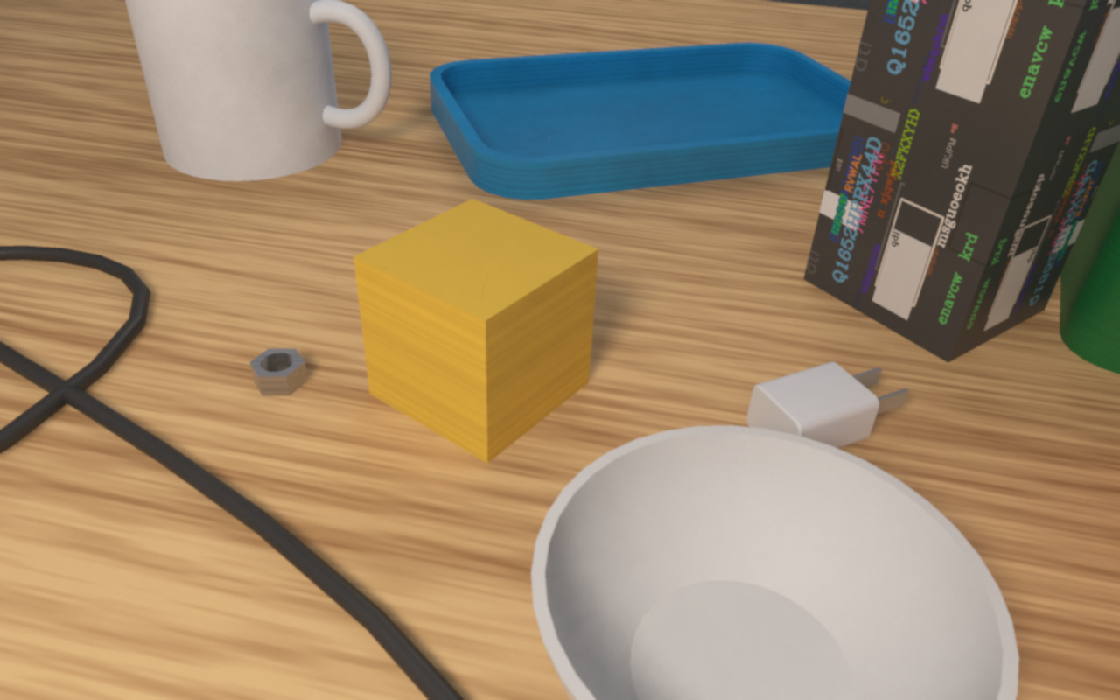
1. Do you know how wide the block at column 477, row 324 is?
about 0.085 meters
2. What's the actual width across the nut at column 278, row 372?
about 0.017 meters
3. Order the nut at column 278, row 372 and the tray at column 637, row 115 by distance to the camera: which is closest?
the nut
